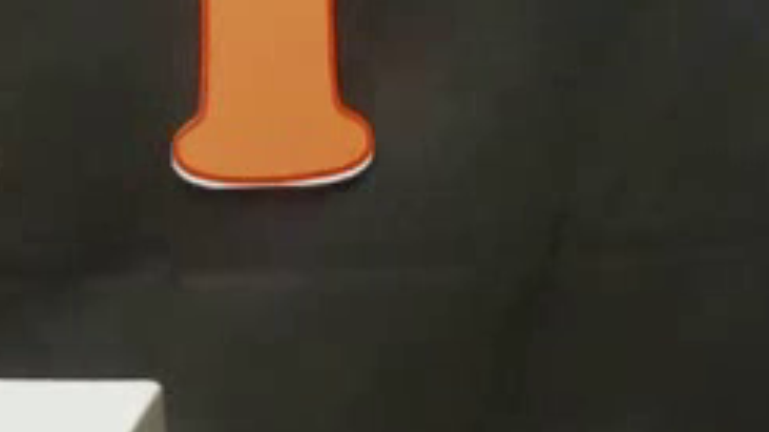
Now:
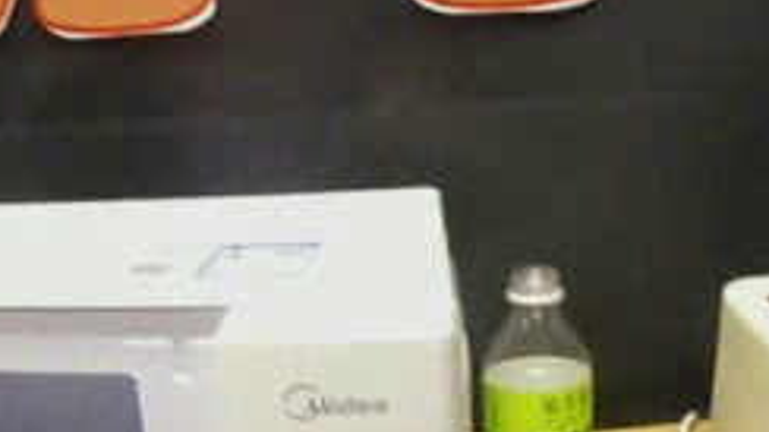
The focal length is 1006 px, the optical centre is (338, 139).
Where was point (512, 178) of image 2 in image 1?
[270, 348]
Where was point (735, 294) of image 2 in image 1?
out of view
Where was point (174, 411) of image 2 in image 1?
out of view
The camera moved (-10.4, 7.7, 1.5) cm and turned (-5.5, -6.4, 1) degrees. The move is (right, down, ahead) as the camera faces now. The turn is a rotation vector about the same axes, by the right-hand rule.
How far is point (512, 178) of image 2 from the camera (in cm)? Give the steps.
Match in image 1: (270, 348)
Lens distortion: too large to triangulate
Depth: about 81.9 cm
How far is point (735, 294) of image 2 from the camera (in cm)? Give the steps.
Match in image 1: out of view, so can't triangulate
Depth: about 60.6 cm
